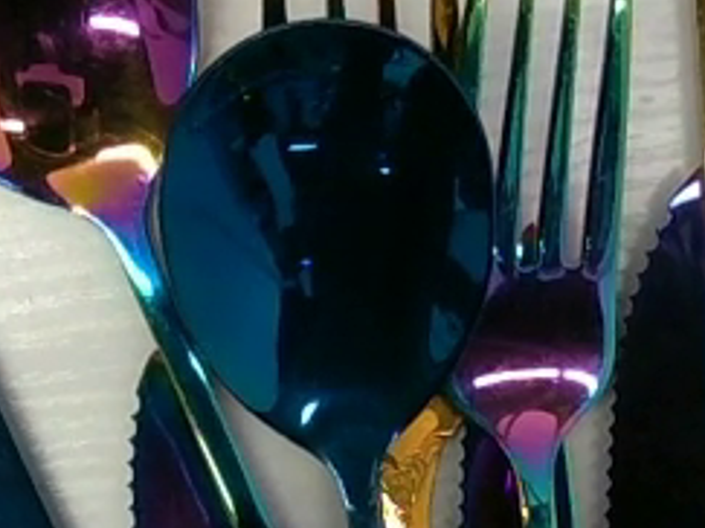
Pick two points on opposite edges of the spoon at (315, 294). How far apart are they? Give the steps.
Real size ≈ 3.6 cm
Endpoints: (161, 247), (464, 340)
Size in the image = √((464 − 161)² + (340 − 247)²) = 317 px
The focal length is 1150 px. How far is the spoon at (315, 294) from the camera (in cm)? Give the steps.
Distance from the camera = focal length × real size / size in the image = 1150 × 3.6 / 317 = 13.1 cm
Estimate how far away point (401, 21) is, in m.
0.141
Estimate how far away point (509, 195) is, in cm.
14.3
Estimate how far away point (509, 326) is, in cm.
14.4
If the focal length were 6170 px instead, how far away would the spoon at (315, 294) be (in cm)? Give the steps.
Distance from the camera = focal length × real size / size in the image = 6170 × 3.6 / 317 = 70.1 cm
